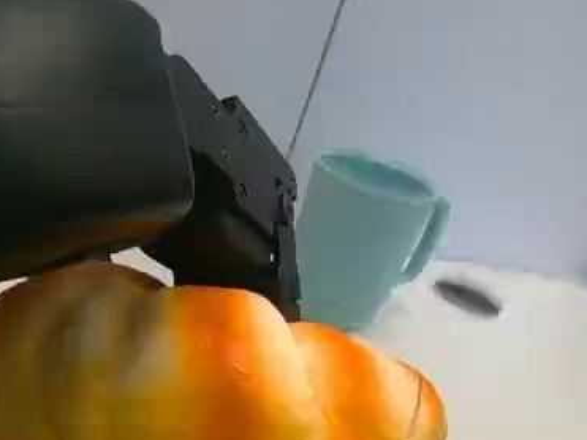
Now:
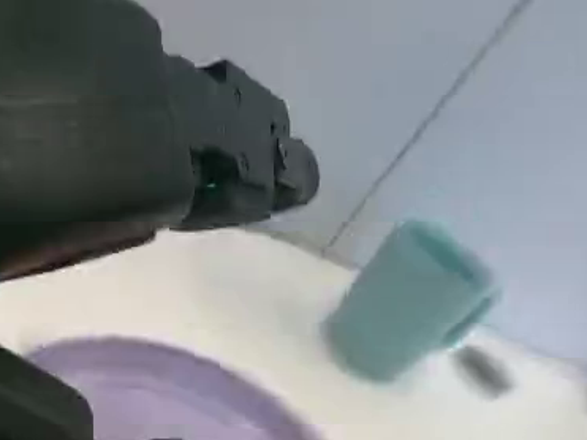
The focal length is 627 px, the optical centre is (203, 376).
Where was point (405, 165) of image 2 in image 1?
[321, 107]
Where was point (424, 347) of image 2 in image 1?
[389, 279]
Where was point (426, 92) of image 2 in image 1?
[316, 24]
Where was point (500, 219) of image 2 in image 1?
[437, 138]
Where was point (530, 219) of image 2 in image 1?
[468, 129]
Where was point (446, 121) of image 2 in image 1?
[347, 49]
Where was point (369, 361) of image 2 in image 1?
[336, 311]
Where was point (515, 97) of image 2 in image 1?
[409, 4]
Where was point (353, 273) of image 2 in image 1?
hidden
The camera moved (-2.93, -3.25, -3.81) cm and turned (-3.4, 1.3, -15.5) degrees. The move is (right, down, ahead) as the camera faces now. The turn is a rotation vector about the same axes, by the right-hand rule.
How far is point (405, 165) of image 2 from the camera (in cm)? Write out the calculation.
Match in image 1: (321, 107)
Lens distortion: small
Without the rotation = (321, 107) rotated by (3.4, -1.3, 15.5) degrees = (383, 105)
Disparity in y = 105 − 165 = -60 px
Pixels from centre = 105 − 376 = -271 px
Depth = (focal length × move down − pixels from centre × move ahead) / disparity = (627 × (-3.25) − (-271) × (-3.81)) / (-60) = (-2037.75 − 1032.51) / (-60) = -3070.26 / (-60) = 51.2 cm
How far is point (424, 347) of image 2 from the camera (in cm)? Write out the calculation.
Match in image 1: (389, 279)
Lens distortion: small
Without the rotation = (389, 279) rotated by (3.4, -1.3, 15.5) degrees = (399, 293)
Disparity in y = 293 − 347 = -54 px
Pixels from centre = 293 − 376 = -83 px
Depth = (focal length × move down − pixels from centre × move ahead) / disparity = (627 × (-3.25) − (-83) × (-3.81)) / (-54) = (-2037.75 − 316.23) / (-54) = -2353.98 / (-54) = 43.6 cm
